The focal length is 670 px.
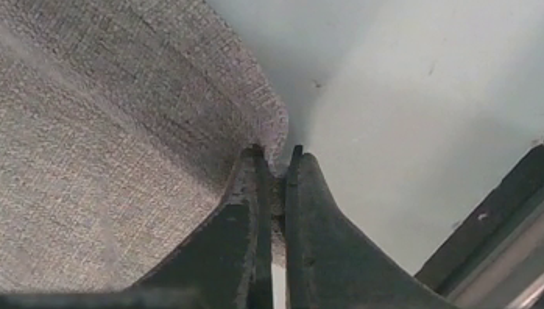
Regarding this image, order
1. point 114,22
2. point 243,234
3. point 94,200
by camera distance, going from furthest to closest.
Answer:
point 94,200, point 114,22, point 243,234

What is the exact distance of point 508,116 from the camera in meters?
0.15

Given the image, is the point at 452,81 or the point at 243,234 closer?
the point at 243,234

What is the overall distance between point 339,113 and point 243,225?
53mm

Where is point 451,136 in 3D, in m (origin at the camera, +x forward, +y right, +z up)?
(0.153, 0.041, 0.004)

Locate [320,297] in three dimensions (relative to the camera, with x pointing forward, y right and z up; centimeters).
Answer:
(7.8, 0.6, -1.6)

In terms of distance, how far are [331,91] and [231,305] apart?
7.8 centimetres

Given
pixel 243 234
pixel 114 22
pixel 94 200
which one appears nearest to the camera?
pixel 243 234

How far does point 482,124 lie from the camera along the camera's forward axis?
15.1cm

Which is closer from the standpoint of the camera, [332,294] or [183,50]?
[332,294]

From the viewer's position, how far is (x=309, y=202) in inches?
4.54

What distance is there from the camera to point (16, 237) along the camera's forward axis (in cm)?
17.7

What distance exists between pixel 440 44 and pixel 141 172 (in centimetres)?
7.6

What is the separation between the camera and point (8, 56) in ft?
0.46

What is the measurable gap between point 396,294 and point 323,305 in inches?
0.40

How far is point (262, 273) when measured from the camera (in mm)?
90

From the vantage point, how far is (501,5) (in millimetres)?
132

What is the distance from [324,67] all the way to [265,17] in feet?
0.06

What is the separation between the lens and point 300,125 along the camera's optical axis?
15.1cm

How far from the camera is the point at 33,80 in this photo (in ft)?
0.48

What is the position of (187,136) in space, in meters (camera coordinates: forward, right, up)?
(0.152, -0.019, 0.004)

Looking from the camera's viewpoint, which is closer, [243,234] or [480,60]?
[243,234]
